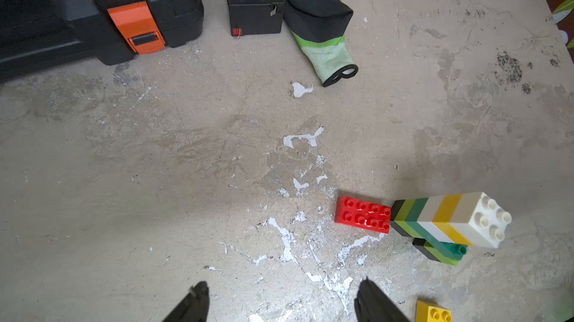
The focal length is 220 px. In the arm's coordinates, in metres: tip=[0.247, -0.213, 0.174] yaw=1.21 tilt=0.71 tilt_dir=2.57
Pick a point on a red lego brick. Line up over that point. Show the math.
Red lego brick: pixel (359, 213)
Where the gripper would land: (263, 250)
Offset right in the image ≈ 0.115 m
Offset up in the image ≈ 0.039 m
Image right, in the arm's axes = (cos(yaw), sin(yaw)) = (cos(1.21), sin(1.21)) = (0.353, 0.936)
Image up, in the arm's axes = (-sin(yaw), cos(yaw)) = (-0.936, 0.353)
Move = offset right × image right + offset up × image up = 0.115 × (0.353, 0.936) + 0.039 × (-0.936, 0.353) = (0.004, 0.121) m
Target = tip + move = (0.247, -0.213) + (0.004, 0.121) = (0.251, -0.092) m
Distance to move = √(0.004² + 0.121²) = 0.121 m
Already lined up (within 0.02 m)? 0.121 ≥ 0.02, so no
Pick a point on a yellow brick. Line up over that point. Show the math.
Yellow brick: pixel (434, 317)
Where the gripper would land: (263, 250)
Offset right in the image ≈ 0.203 m
Offset up in the image ≈ -0.075 m
Image right, in the arm's axes = (cos(yaw), sin(yaw)) = (cos(1.21), sin(1.21)) = (0.353, 0.936)
Image up, in the arm's axes = (-sin(yaw), cos(yaw)) = (-0.936, 0.353)
Move = offset right × image right + offset up × image up = 0.203 × (0.353, 0.936) + (-0.075) × (-0.936, 0.353) = (0.142, 0.164) m
Target = tip + move = (0.247, -0.213) + (0.142, 0.164) = (0.389, -0.049) m
Distance to move = √(0.142² + 0.164²) = 0.217 m
Already lined up (within 0.02 m)? 0.217 ≥ 0.02, so no
